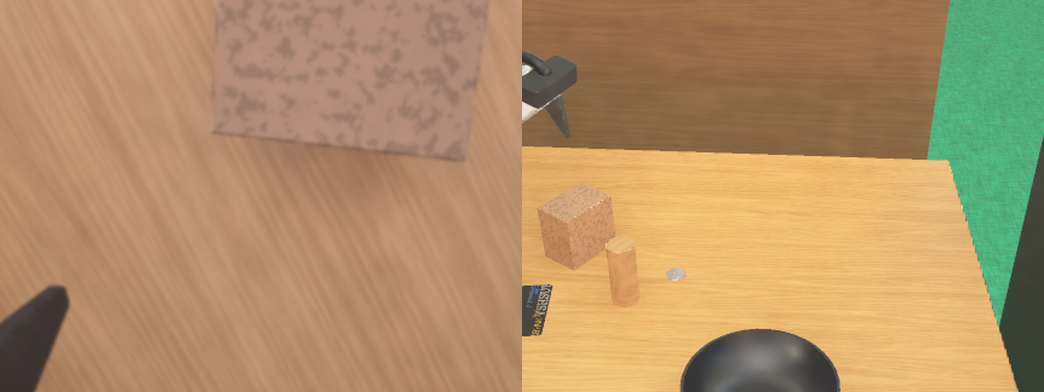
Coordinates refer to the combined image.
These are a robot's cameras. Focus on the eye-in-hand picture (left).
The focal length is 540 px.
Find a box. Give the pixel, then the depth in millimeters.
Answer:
(349,52), 141 millimeters

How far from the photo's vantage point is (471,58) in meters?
0.13

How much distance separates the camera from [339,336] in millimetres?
237

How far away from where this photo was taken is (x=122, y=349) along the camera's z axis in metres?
0.26

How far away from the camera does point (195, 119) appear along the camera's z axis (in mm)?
230

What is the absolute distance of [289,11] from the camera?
5.60 inches

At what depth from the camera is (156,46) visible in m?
0.23
